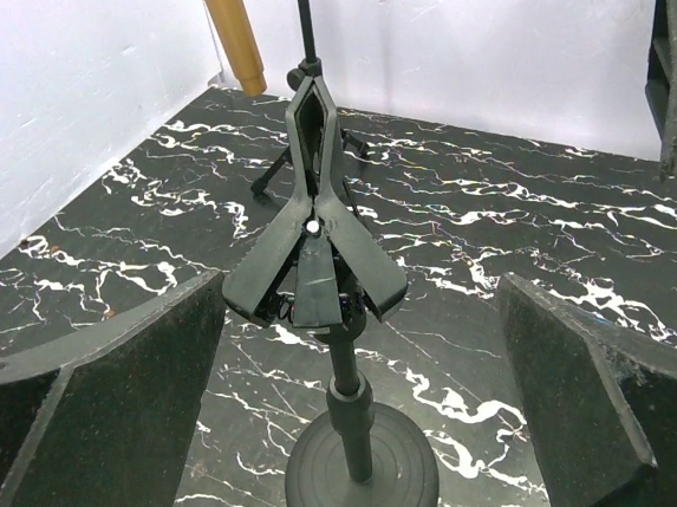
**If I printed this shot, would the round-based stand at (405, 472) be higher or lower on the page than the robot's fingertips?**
Lower.

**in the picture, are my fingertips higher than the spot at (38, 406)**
Yes.

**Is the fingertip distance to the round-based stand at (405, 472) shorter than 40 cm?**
Yes.

